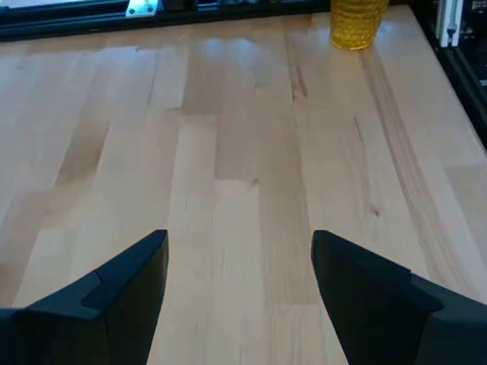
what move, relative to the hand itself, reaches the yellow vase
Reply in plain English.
To get to the yellow vase: 17.6 centimeters to the right, 11.2 centimeters up and 36.9 centimeters forward.
